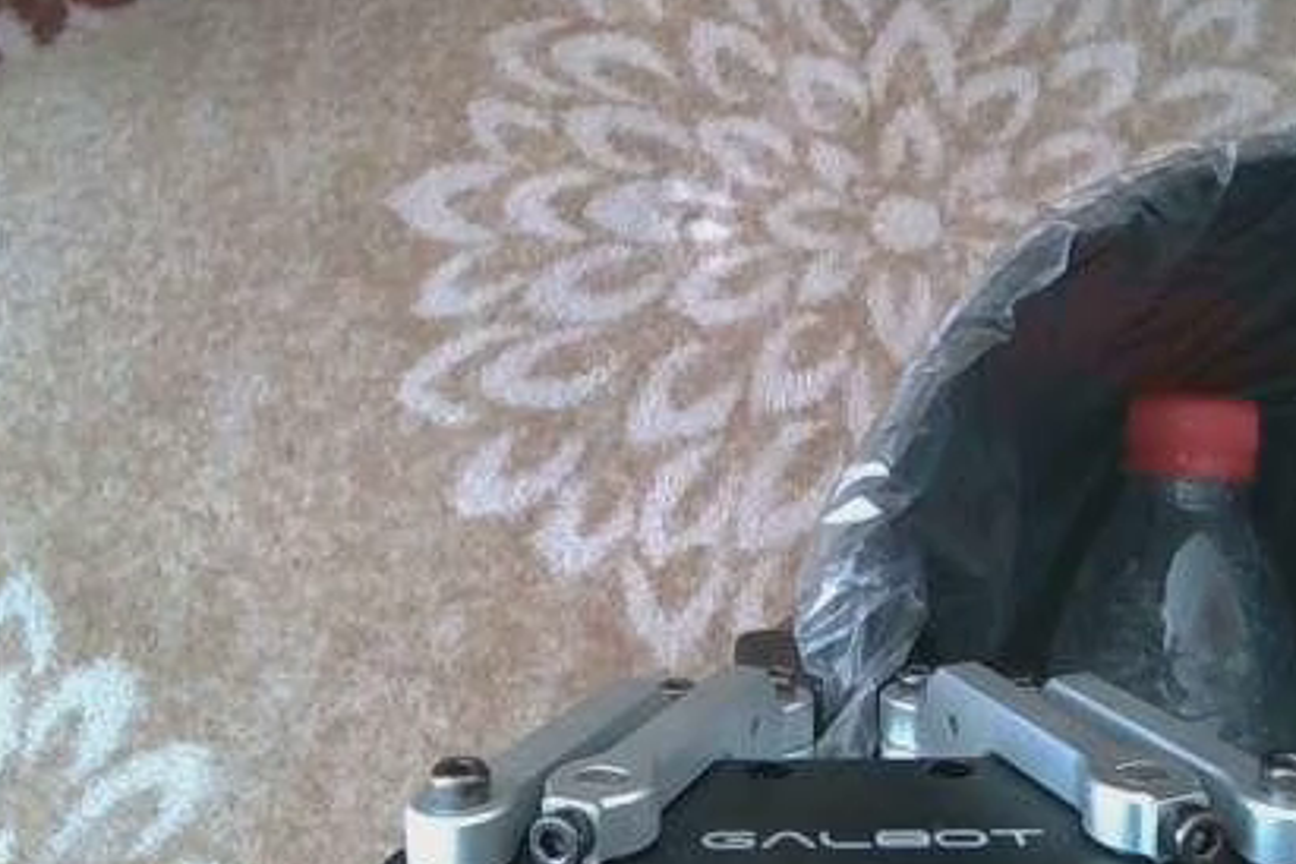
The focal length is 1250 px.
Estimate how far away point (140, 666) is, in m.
0.467
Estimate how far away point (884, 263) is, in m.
0.552
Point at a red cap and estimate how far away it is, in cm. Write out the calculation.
Location: (1187, 436)
Opposite edges: (1127, 431), (1259, 442)
Apparent size = √((1259 − 1127)² + (442 − 431)²) = 132 px
True size ≈ 2.6 cm
Depth = focal length × true size / apparent size = 1250 × 2.6 / 132 = 24.6 cm
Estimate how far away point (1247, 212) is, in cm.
21.9
